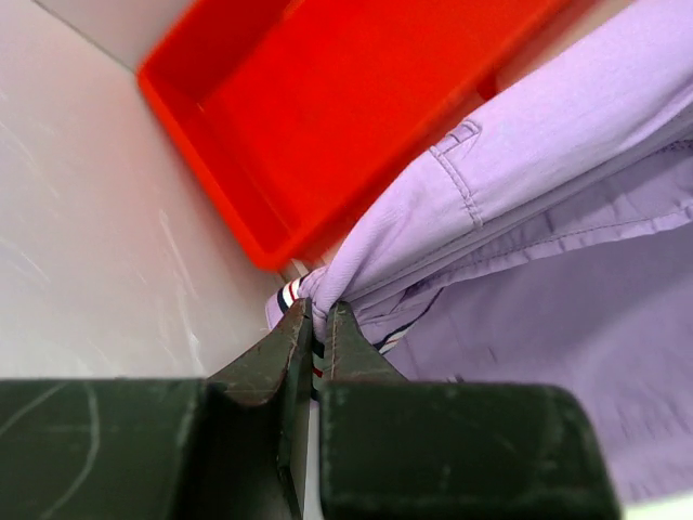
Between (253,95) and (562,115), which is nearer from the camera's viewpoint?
(562,115)

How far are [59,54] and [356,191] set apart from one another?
0.895 feet

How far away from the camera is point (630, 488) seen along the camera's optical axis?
24.8 cm

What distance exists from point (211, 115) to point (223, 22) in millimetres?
94

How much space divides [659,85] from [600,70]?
0.019 metres

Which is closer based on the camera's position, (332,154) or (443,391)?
(443,391)

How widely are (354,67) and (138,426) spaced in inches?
16.42

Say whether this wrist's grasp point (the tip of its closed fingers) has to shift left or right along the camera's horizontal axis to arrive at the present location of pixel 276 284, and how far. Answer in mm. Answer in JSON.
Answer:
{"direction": "left", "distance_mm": 50}

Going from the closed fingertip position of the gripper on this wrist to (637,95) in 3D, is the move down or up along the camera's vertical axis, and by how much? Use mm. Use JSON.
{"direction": "up", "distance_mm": 70}

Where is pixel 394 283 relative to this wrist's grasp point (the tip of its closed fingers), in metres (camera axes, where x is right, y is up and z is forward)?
(0.025, 0.010, 0.003)

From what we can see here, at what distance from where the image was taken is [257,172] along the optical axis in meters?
0.423

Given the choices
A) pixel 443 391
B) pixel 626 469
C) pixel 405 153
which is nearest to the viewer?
pixel 443 391

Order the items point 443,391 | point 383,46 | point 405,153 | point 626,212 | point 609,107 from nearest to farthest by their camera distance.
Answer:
point 443,391 < point 609,107 < point 626,212 < point 405,153 < point 383,46

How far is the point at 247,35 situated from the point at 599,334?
432mm

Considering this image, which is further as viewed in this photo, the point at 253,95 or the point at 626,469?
the point at 253,95

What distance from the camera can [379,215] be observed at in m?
0.141

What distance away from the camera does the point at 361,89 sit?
39.1 cm

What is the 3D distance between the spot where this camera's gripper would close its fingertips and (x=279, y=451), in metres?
0.084

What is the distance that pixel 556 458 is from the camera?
0.030 metres

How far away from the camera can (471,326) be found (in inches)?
11.92

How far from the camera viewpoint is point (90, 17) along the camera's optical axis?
39.6 centimetres

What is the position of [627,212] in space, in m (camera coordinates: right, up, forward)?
(0.121, 0.021, 0.176)

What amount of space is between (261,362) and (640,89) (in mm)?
140

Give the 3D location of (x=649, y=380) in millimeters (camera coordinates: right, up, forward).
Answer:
(193, -72, 260)

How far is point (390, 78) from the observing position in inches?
14.96

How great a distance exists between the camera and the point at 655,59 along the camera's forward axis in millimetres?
131

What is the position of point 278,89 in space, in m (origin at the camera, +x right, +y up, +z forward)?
(-0.061, 0.178, 0.433)
